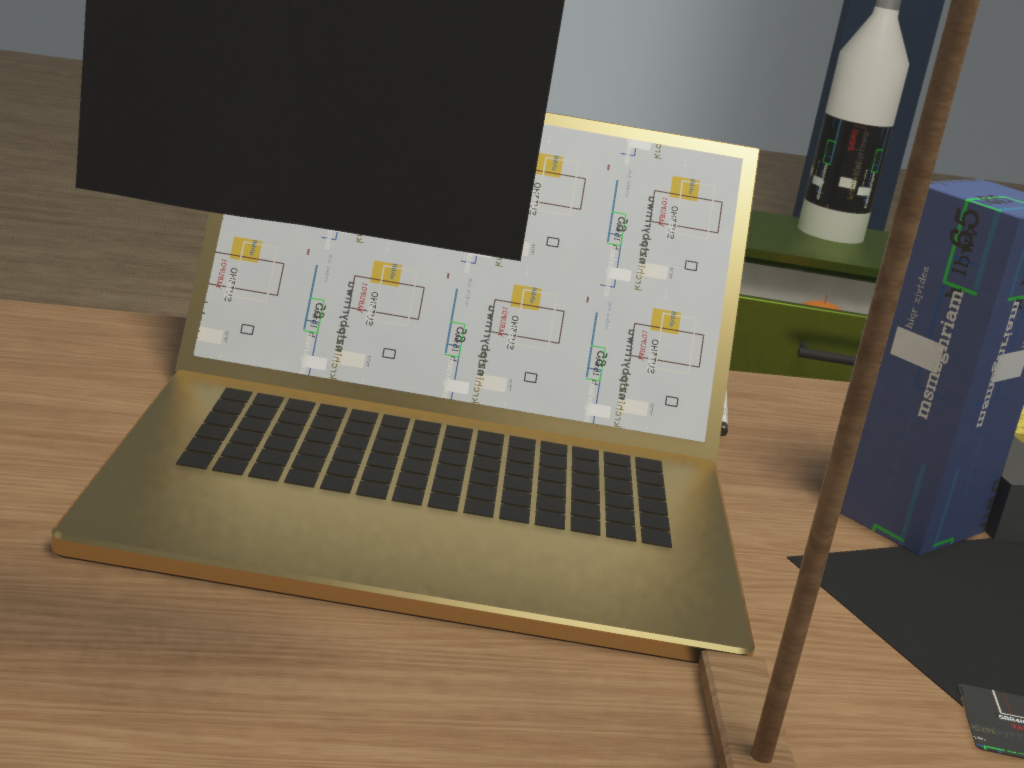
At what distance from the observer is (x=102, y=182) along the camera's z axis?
0.489 m

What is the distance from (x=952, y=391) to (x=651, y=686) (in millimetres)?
264

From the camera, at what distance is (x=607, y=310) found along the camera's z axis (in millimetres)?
881

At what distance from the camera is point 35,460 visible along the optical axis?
74.7 cm

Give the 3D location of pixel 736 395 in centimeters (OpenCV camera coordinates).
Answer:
(16.0, 0.8, 101.4)

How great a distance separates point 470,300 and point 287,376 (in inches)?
4.77

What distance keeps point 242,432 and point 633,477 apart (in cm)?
22.4

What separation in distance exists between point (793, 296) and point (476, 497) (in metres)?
1.125

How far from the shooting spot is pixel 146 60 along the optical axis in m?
0.474

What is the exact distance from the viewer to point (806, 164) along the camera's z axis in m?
3.846

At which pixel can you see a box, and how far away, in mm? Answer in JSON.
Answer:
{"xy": [947, 374], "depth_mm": 783}

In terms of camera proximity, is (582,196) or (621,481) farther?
(582,196)

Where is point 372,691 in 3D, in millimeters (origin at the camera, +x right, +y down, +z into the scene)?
(-59, 130, 601)

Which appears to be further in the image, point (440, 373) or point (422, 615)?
point (440, 373)

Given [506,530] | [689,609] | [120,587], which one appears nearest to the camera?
[120,587]

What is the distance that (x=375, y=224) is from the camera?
0.491m

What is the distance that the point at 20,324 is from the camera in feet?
3.016

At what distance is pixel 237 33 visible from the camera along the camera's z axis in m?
0.469
